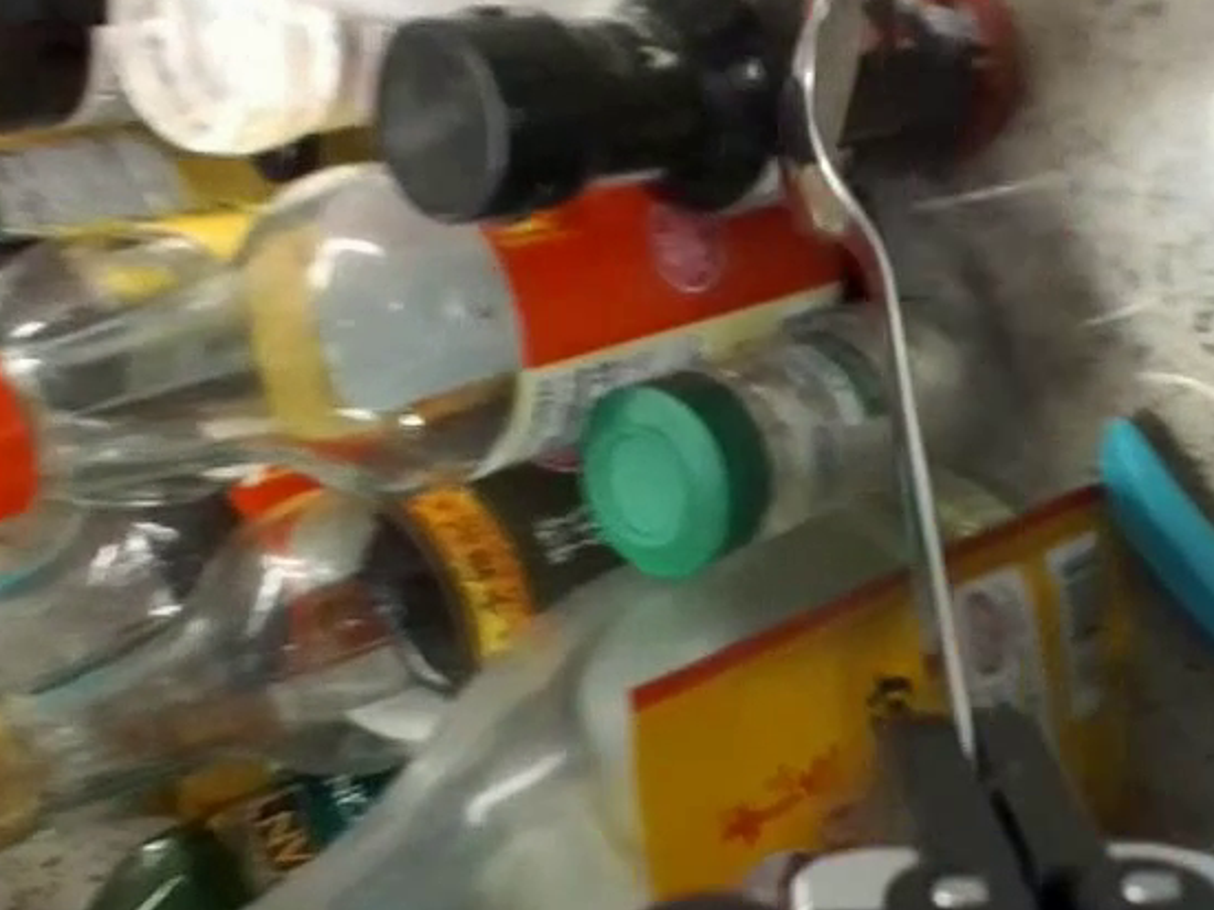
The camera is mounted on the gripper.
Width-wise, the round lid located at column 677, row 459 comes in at 4.0 centimetres.
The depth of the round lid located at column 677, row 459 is 32.7 centimetres.
